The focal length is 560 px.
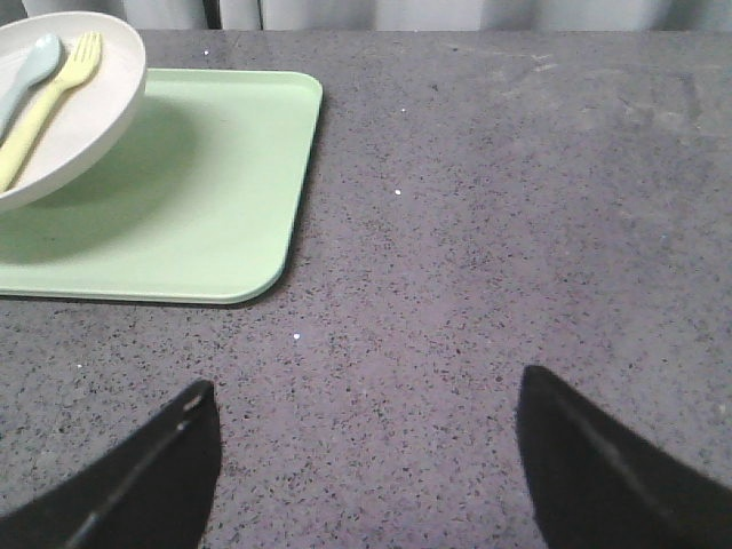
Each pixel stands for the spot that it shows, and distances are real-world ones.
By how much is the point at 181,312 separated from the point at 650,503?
312mm

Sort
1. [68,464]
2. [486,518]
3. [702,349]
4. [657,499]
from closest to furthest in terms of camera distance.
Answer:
[657,499], [486,518], [68,464], [702,349]

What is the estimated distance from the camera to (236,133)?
18.44 inches

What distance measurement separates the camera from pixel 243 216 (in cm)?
39.9

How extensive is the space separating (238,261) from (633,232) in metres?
0.264

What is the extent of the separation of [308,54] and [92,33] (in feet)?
0.661

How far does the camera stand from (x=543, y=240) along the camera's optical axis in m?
0.378

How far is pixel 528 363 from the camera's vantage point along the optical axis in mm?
314

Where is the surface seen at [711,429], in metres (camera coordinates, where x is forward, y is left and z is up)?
(0.286, -0.176, -0.085)

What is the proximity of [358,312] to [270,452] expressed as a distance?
0.097m

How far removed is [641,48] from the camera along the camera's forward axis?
0.550 meters

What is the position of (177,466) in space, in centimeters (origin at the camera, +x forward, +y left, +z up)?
(9.0, 2.9, -3.2)

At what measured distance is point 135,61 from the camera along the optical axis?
0.403 m

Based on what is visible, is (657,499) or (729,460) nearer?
(657,499)

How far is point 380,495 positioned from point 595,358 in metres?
0.142

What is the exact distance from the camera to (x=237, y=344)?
32.7 cm

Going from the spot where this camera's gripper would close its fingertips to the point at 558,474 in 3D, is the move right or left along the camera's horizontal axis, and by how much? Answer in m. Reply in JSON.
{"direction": "right", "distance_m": 0.030}

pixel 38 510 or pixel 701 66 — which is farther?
pixel 701 66

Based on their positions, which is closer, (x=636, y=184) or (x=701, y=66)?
(x=636, y=184)

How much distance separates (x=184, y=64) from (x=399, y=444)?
434 millimetres

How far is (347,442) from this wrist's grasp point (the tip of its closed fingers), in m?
0.180

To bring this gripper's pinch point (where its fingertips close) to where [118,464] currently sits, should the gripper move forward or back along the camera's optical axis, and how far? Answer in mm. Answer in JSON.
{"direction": "back", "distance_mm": 35}

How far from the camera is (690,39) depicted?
0.559 meters

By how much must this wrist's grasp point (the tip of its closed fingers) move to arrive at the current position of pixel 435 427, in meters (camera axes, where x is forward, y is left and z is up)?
(0.173, -0.034, -0.053)

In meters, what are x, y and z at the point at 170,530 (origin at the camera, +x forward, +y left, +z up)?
(0.087, 0.029, -0.041)

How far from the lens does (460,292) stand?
1.147 feet

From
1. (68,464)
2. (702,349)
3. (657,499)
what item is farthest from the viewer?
(702,349)
